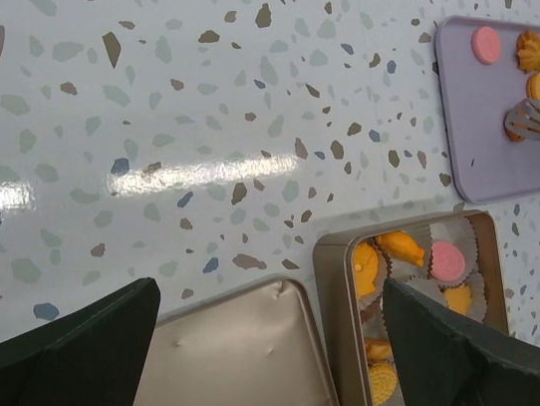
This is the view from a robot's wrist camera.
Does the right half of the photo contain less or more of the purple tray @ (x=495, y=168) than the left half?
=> more
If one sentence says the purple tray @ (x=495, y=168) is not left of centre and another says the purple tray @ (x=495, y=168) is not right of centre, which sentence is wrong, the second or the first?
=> the second
